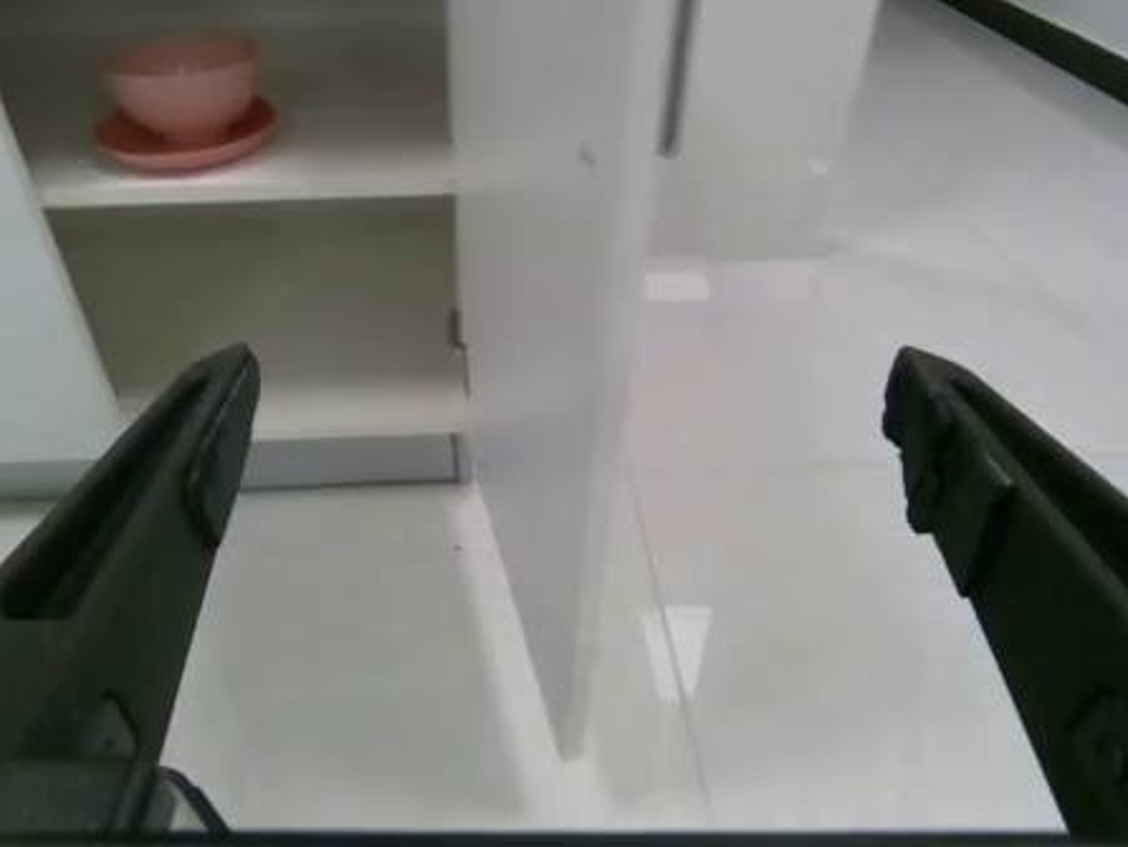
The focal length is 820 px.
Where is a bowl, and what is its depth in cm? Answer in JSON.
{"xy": [173, 97], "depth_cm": 74.4}
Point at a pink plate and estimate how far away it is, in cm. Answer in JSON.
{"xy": [127, 140], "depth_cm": 77.6}
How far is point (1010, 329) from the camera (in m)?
1.26
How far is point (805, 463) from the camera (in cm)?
103.1
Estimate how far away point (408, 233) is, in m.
1.15
